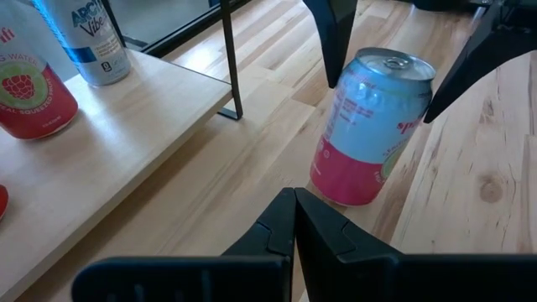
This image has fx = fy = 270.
Q1. Is the red fruit-print can at (38,103) nearer the camera than the squat strawberry-printed can at (383,96), or is it the reverse? Answer in a sentence.
A1. The closer one is the squat strawberry-printed can.

Q2. Verify: width of the squat strawberry-printed can at (383,96) > 0.04 m? Answer yes or no.
A2. yes

Q3. The length of the squat strawberry-printed can at (383,96) is what? Answer in a sentence.
A3. It comes to about 0.126 m.

Q4. Work out how far the blue-and-white can at (77,19) is from the camera's viewpoint. Tell me briefly.
A4. About 0.265 m from the camera.

Q5. Can you estimate how far the red fruit-print can at (38,103) is from the squat strawberry-printed can at (383,96)? Tell me briefly.
A5. Somewhere around 0.289 m.

